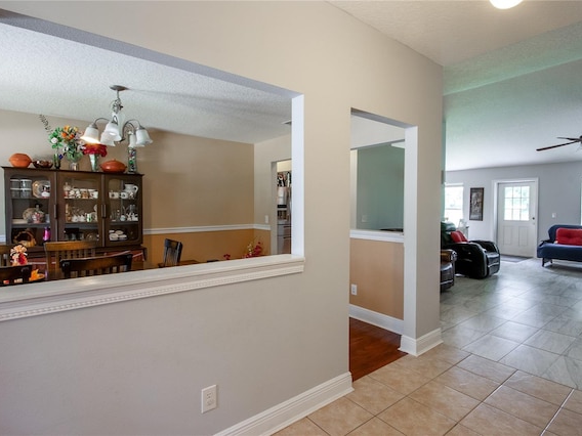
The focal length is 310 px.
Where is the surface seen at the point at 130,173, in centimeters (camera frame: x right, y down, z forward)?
(-211, -58, 401)

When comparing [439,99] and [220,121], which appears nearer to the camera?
[439,99]

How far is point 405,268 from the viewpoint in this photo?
2788 millimetres

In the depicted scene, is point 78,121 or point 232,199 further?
point 232,199

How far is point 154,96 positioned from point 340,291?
103 inches

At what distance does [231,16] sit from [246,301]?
149cm

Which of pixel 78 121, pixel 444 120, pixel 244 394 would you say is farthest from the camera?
pixel 444 120

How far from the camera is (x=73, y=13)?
117cm

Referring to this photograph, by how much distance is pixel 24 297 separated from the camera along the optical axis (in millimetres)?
1107

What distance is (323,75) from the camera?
197cm

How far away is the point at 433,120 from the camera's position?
2796 mm

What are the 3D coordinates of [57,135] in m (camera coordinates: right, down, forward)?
(-2.61, -0.92, 3.41)

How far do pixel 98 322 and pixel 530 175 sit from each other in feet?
33.1

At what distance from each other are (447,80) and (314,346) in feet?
10.2

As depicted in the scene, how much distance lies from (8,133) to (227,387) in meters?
4.00

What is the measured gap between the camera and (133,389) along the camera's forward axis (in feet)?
4.47

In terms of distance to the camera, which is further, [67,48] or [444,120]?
[444,120]

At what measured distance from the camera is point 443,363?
8.38ft

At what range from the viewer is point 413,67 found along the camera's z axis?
258 centimetres

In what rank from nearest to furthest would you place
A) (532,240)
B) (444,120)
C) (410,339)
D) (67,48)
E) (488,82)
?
(67,48), (410,339), (488,82), (444,120), (532,240)

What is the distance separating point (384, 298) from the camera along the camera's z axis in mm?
3306

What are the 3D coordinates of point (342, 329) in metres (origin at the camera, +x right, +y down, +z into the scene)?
(0.36, 0.78, 2.15)

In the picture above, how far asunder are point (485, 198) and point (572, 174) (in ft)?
6.37
